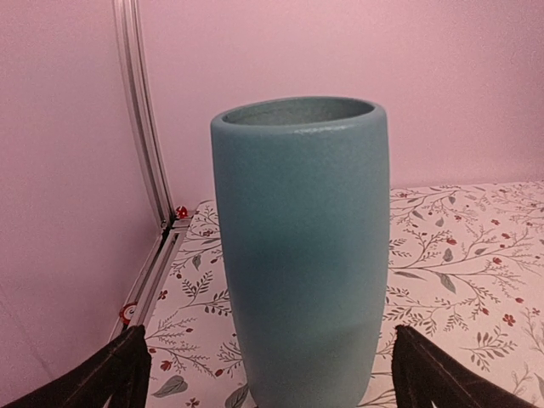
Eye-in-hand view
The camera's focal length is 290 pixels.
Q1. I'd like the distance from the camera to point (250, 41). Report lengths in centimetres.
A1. 40.2cm.

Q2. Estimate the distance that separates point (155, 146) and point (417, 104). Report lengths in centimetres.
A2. 46.3cm.

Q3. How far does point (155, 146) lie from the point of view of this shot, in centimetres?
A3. 46.7cm.

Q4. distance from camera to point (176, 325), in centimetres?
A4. 27.8cm.

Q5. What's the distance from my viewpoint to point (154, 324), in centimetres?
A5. 28.0cm.

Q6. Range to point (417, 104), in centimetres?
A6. 44.3cm.

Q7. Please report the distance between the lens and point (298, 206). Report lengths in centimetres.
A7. 9.4cm.

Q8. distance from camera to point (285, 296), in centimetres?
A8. 11.2cm.

